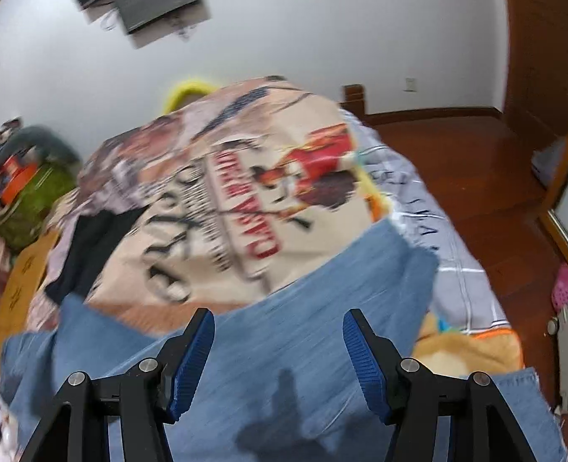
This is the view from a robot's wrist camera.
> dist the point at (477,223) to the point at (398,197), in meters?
That's roughly 0.824 meters.
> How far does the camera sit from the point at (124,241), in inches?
I'd estimate 12.5 inches.
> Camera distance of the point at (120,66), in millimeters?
Roughly 959 millimeters.
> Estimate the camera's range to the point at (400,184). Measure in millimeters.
The camera is 351 millimeters from the point at (400,184).
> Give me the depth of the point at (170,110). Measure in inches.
Roughly 48.0 inches.
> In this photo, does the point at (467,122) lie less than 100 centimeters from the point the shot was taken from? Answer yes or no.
No.
